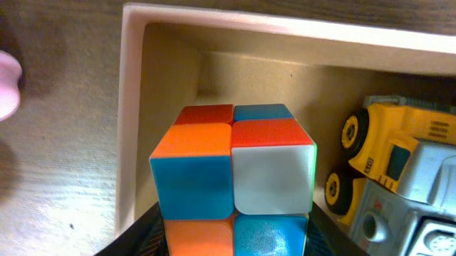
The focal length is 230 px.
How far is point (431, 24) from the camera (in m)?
0.155
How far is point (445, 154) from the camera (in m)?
0.105
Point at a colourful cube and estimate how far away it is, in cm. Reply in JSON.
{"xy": [190, 159], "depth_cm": 6.8}
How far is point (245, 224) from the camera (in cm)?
7.5
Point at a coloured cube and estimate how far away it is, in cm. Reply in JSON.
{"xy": [268, 235], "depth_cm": 7.6}
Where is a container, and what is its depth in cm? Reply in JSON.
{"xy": [204, 56], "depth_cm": 17.7}
